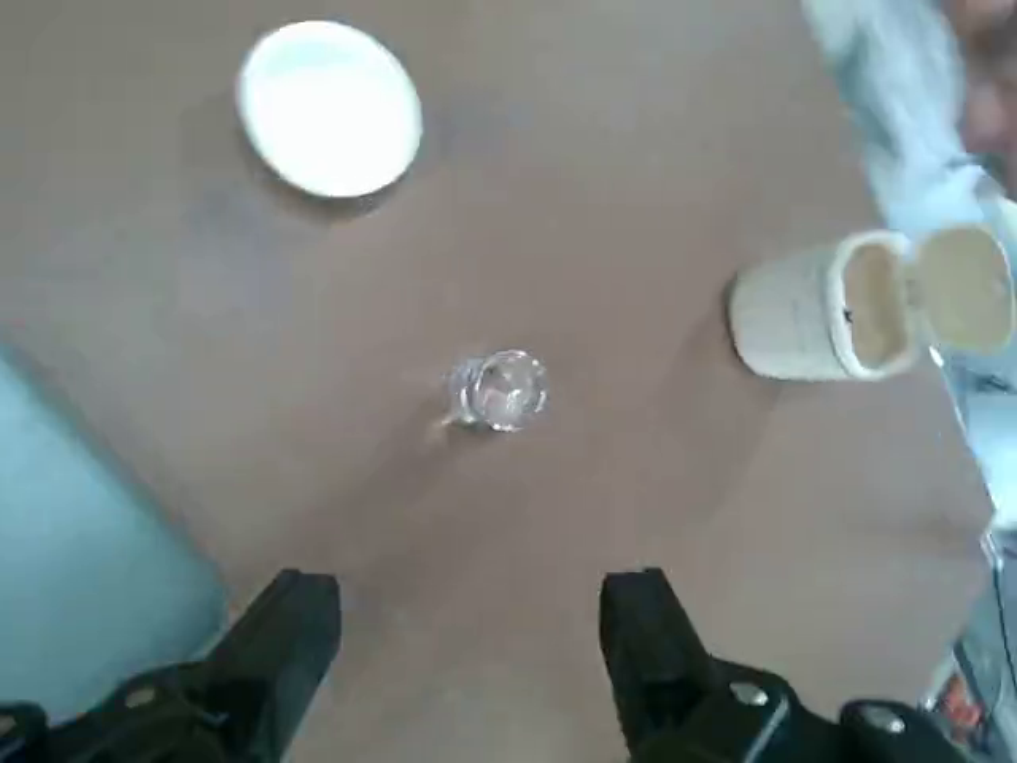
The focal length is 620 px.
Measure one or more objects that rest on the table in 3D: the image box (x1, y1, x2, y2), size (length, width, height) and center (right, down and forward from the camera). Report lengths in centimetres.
- white round lid: [237, 21, 423, 197], [11.8, 11.8, 4.5], [-13.0, -18.9, 44.7] cm

